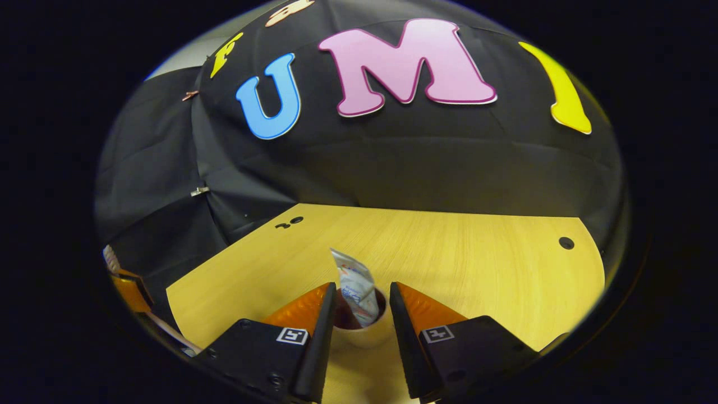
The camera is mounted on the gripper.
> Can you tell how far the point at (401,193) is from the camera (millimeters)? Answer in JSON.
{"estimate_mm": 497}
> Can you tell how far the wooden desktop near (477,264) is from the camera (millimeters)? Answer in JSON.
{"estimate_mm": 270}
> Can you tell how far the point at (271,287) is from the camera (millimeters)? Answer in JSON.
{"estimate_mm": 319}
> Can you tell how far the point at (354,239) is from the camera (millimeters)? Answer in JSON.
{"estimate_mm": 452}
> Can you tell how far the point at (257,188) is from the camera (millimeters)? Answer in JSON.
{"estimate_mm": 757}
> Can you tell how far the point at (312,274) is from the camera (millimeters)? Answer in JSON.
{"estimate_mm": 348}
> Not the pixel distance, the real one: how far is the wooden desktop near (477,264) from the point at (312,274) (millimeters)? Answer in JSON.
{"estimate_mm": 331}
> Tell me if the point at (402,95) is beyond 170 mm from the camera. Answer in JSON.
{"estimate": true}
